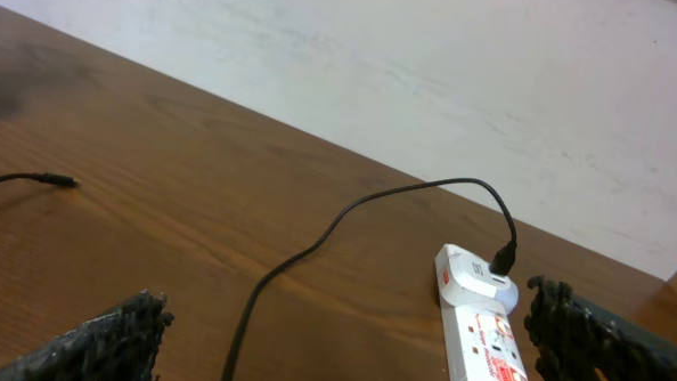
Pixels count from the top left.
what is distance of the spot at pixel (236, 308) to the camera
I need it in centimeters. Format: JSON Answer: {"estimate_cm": 28.8}
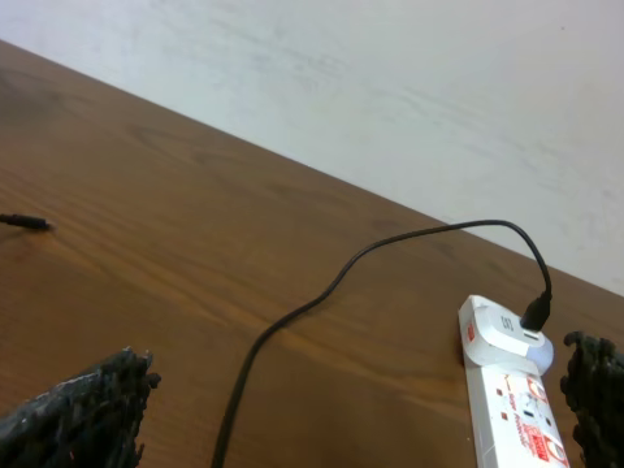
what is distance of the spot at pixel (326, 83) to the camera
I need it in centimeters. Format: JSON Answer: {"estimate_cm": 55.6}
